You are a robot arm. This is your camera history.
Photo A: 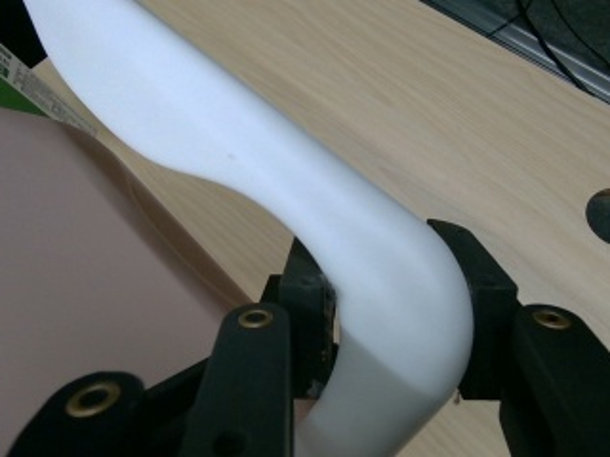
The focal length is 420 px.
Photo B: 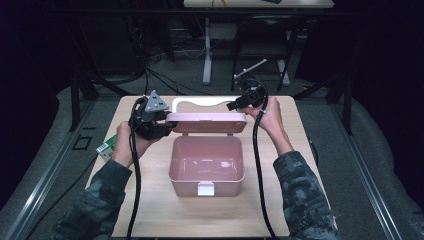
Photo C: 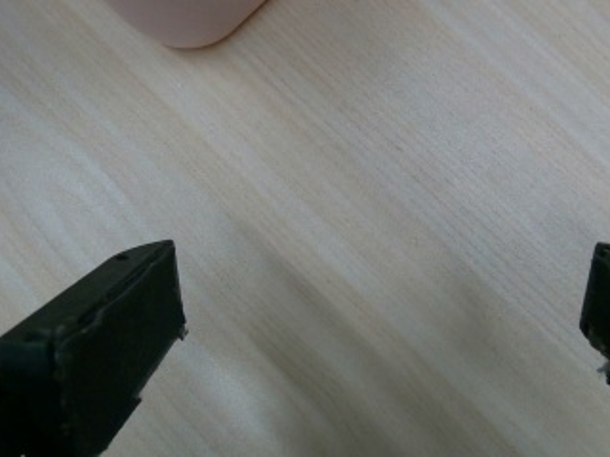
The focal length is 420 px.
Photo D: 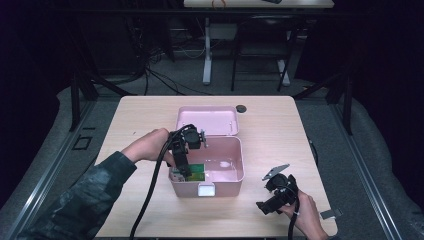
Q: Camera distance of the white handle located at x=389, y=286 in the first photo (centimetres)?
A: 7.4 cm
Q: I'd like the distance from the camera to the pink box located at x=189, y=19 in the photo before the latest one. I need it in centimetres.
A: 13.7 cm
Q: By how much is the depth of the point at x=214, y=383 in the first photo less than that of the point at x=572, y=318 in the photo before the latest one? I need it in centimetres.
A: 5.7 cm
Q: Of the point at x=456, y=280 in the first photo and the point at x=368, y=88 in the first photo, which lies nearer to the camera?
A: The point at x=456, y=280 in the first photo
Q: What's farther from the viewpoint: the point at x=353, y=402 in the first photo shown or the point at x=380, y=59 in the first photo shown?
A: The point at x=380, y=59 in the first photo shown
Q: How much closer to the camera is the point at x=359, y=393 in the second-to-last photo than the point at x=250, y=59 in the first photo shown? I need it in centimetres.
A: 30.7 cm
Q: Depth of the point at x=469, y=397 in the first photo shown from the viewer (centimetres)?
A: 7.9 cm
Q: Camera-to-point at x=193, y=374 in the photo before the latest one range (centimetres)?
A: 12.4 cm
